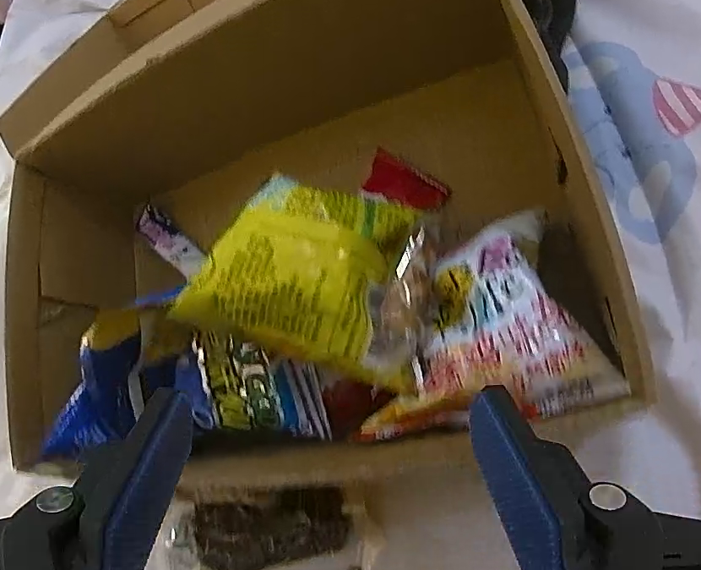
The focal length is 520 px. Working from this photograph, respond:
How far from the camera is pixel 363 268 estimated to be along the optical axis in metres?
0.195

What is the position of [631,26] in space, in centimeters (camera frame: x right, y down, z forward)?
(15.8, -14.1, 23.2)

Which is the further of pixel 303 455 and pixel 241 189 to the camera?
pixel 241 189

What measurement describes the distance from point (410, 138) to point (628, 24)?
0.477 ft

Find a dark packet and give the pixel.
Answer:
(268,529)

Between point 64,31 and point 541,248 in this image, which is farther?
point 64,31

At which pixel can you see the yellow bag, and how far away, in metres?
[293,284], 0.190 metres

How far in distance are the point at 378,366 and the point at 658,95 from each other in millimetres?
190

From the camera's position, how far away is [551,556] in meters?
0.067

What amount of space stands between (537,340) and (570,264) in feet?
0.231

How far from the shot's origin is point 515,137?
240 millimetres

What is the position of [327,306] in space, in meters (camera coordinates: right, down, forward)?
(-0.008, 0.008, 0.189)

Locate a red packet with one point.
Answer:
[403,187]

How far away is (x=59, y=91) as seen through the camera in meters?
0.303

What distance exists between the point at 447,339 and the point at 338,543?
119 millimetres

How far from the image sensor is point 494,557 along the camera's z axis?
189mm

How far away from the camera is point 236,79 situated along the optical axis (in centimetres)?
23.6

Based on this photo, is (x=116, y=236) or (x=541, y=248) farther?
(x=116, y=236)

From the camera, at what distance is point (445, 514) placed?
0.681 ft

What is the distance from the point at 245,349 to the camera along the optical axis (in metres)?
0.246
